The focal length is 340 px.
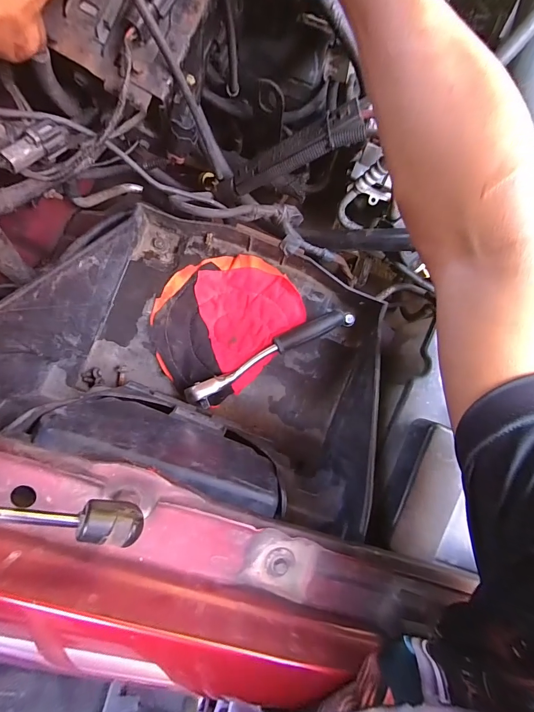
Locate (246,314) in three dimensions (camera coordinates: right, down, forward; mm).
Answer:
(-25, -49, 402)

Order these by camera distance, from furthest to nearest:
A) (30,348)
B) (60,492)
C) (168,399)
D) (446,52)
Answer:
1. (168,399)
2. (30,348)
3. (446,52)
4. (60,492)

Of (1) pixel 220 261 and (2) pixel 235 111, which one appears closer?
(1) pixel 220 261

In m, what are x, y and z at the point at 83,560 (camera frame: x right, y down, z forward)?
(-0.096, 0.107, 0.179)

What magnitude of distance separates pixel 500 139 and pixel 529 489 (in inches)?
7.45

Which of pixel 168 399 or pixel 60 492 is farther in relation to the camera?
pixel 168 399

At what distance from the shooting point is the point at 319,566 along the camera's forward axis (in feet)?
0.711

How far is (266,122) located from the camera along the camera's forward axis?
0.507 meters

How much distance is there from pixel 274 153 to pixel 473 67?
0.243 m

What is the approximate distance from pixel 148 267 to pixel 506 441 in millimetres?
385

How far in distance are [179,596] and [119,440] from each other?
0.342 feet

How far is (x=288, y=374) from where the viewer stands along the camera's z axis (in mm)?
415

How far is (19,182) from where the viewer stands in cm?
30.4

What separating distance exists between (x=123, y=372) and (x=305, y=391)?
0.218 meters

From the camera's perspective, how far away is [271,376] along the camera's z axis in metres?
0.414

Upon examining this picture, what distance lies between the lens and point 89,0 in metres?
0.267

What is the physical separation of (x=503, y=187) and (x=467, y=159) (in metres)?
0.026

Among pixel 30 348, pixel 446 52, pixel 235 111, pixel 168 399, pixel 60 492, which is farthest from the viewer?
pixel 235 111

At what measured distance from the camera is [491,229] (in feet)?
0.665

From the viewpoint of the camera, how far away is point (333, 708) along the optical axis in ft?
0.555

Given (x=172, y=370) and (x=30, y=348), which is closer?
(x=30, y=348)

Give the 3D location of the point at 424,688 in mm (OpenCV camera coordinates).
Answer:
(70, 148, 152)

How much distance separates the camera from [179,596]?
0.182 metres
